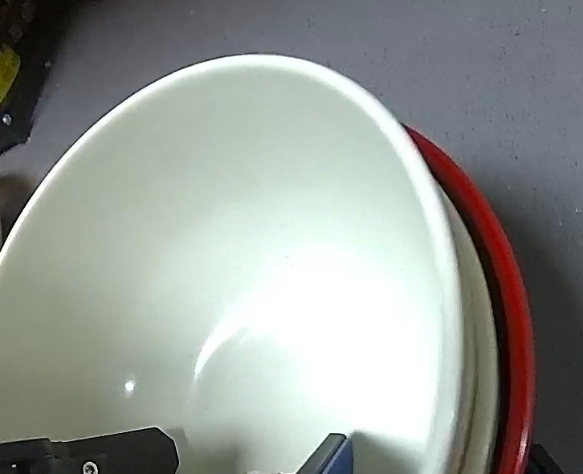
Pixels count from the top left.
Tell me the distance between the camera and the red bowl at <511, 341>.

10.1 cm

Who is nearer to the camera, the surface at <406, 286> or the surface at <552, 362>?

The surface at <406, 286>

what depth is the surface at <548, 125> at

21.8 cm

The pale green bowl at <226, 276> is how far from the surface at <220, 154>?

4.1 cm

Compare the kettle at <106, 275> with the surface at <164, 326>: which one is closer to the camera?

Not in frame

